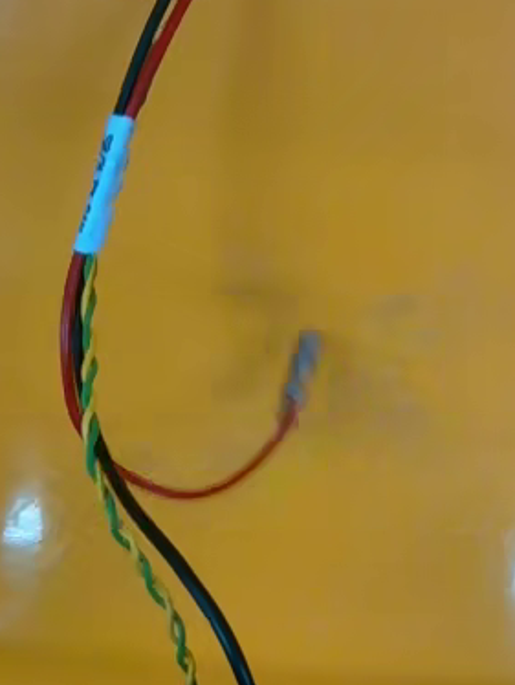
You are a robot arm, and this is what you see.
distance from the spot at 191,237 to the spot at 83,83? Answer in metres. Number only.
0.037

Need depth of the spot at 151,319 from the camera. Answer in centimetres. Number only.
17.0

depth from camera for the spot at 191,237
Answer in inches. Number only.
6.4

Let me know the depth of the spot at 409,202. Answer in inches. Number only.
6.2

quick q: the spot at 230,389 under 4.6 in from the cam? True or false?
False

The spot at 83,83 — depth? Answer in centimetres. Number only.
15.3

